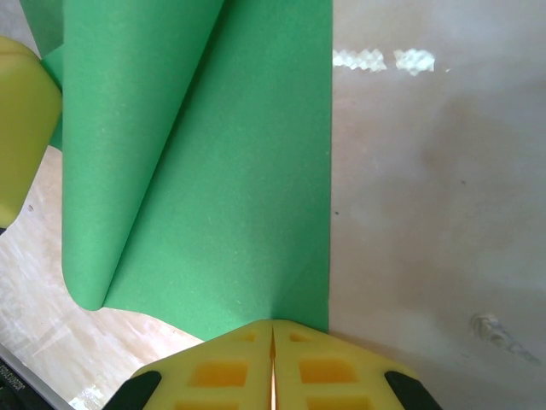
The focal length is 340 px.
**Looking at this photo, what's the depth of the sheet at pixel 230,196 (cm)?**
Somewhere near 8.1cm.

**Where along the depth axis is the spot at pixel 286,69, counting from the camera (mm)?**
It's 62mm away.

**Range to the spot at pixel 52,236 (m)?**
It's roughly 0.149m from the lens.

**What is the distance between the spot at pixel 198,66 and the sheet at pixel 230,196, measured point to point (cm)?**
roughly 3.0cm

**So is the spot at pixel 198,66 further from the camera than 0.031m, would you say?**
Yes

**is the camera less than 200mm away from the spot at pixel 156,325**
Yes

